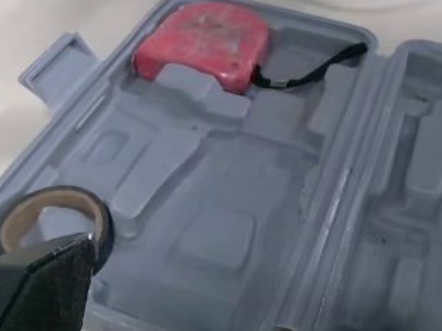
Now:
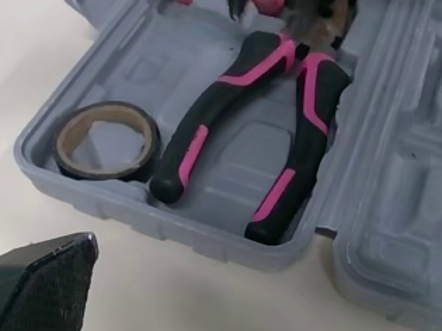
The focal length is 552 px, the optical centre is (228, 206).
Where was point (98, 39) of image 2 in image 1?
[54, 118]
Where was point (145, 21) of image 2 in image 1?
[105, 100]
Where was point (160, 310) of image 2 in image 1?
out of view
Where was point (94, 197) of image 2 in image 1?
hidden
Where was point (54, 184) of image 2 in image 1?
out of view
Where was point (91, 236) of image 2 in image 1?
on the gripper
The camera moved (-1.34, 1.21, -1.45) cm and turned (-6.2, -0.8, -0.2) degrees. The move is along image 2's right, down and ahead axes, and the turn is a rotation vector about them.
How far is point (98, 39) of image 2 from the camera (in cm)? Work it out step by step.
In image 1: (54, 118)
Lens distortion: small
Corrected for the turn = (54, 118) rotated by (6.2, 0.8, 0.2) degrees = (59, 55)
Shift in x = 59 - 98 = -39 px
Pixels from centre = 59 - 228 = -169 px
Depth = (focal length × move right - pixels from centre × move ahead) / shift = (552 × (-1.34) - (-169) × (-1.45)) / (-39) = (-739.68 - 245.05) / (-39) = -984.73 / (-39) = 25.2 cm
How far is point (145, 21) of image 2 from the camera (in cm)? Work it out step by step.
In image 1: (105, 100)
Lens distortion: small
Corrected for the turn = (105, 100) rotated by (6.2, 0.8, 0.2) degrees = (110, 36)
Shift in x = 110 - 145 = -35 px
Pixels from centre = 110 - 228 = -118 px
Depth = (focal length × move right - pixels from centre × move ahead) / shift = (552 × (-1.34) - (-118) × (-1.45)) / (-35) = (-739.68 - 171.1) / (-35) = -910.78 / (-35) = 26.0 cm
